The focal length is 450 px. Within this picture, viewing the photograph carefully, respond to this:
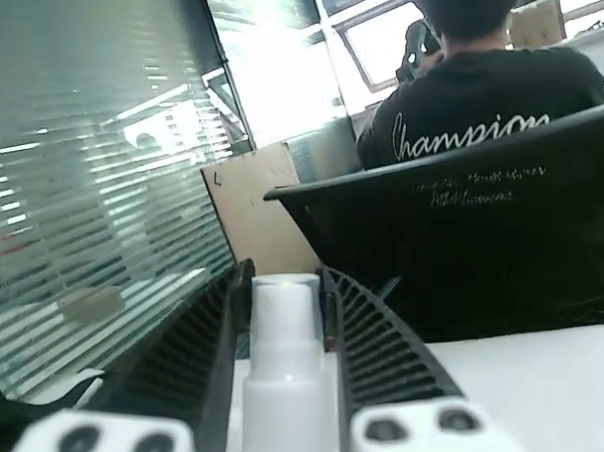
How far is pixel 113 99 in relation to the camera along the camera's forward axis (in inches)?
40.47

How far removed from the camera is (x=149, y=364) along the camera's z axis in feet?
0.307

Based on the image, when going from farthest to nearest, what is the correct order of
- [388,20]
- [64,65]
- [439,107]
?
[388,20] > [64,65] > [439,107]

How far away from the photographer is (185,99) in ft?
4.012

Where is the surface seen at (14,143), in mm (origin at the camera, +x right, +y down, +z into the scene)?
(-520, -149, 827)

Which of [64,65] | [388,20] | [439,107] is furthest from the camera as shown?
[388,20]

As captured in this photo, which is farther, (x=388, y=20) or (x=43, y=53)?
(x=388, y=20)

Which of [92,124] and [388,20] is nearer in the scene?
[92,124]

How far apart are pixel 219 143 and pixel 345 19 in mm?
1296

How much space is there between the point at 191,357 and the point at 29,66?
980mm

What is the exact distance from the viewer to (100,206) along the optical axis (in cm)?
95.0

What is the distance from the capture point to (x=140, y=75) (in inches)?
43.65

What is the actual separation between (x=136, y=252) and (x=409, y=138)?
642 millimetres

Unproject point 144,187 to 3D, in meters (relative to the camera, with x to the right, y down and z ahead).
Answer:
(-0.364, -0.090, 1.052)

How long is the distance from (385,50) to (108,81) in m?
1.582

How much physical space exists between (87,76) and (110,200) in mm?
271

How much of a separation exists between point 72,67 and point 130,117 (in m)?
0.156

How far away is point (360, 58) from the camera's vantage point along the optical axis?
2.273 m

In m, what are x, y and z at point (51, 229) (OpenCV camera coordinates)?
(-0.470, 0.008, 0.856)

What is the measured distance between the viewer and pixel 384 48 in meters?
2.240

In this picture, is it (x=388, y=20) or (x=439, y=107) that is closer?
(x=439, y=107)

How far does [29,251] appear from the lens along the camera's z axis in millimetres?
815

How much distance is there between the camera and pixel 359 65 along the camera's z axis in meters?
2.277
